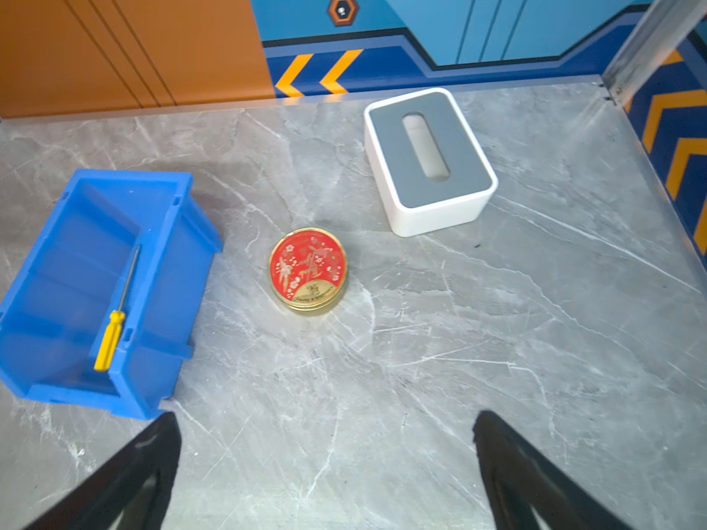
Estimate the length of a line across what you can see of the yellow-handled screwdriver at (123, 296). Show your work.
True span: about 16.2 cm
Edges: (100, 371), (140, 246)
Span in the image = sqrt((140 - 100)^2 + (371 - 246)^2) = 131 px
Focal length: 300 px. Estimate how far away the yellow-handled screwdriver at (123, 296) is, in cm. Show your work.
Distance = focal length * true span / span in the image = 300 * 16.2 / 131 = 37.1 cm
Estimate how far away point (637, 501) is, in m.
0.27
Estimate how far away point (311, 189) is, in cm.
44.9
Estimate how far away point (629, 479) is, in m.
0.28
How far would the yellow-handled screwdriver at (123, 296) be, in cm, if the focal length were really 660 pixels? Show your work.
Distance = focal length * true span / span in the image = 660 * 16.2 / 131 = 81.6 cm
